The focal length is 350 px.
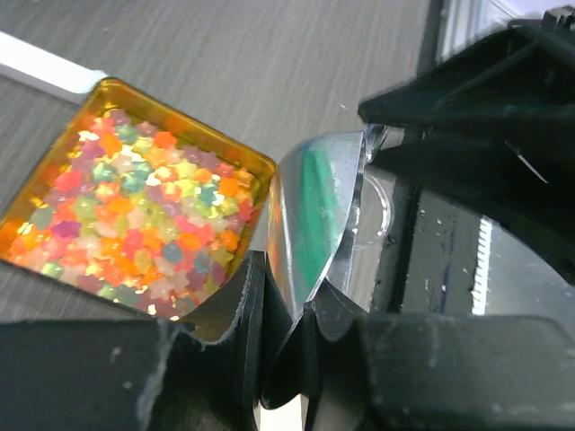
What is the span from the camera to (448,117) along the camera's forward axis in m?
0.153

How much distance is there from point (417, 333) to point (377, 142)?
17.2 centimetres

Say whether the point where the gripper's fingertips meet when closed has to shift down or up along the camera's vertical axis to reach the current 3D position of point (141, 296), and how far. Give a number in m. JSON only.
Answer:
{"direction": "down", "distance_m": 0.049}

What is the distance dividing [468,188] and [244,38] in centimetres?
35.0

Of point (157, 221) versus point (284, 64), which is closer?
point (157, 221)

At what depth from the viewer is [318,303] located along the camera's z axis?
0.091m

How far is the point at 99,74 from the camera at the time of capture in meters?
0.321

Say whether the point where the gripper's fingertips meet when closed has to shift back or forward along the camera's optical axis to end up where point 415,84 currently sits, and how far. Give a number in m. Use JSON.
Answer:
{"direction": "forward", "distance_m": 0.027}

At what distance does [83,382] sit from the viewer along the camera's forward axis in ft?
0.100

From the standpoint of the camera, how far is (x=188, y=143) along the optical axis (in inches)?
13.86

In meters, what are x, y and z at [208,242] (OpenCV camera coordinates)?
(-0.074, 0.024, 0.330)

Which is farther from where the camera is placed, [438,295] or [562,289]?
[562,289]

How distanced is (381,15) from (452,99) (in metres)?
0.450

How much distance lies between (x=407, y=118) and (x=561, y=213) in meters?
0.079

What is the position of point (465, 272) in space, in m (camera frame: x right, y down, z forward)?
(0.232, 0.072, 0.459)

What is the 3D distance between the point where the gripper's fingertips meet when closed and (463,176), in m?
0.105

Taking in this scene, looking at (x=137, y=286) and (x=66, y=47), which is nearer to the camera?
(x=137, y=286)

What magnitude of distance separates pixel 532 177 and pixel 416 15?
509 millimetres

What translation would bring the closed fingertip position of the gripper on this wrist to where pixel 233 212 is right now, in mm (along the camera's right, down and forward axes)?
(-51, -23, 200)

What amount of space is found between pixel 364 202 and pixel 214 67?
9.21 inches

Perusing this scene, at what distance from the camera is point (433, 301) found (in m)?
0.429

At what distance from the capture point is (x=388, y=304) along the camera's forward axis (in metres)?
0.418

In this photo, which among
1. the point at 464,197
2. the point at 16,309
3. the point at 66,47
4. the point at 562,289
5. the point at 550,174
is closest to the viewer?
the point at 550,174

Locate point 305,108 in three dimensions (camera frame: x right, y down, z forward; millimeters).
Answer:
(20, -134, 431)

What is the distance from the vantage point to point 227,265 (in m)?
0.333

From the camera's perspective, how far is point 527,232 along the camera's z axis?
16.1 centimetres

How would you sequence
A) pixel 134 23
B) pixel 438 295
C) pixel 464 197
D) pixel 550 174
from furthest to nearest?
1. pixel 438 295
2. pixel 134 23
3. pixel 464 197
4. pixel 550 174
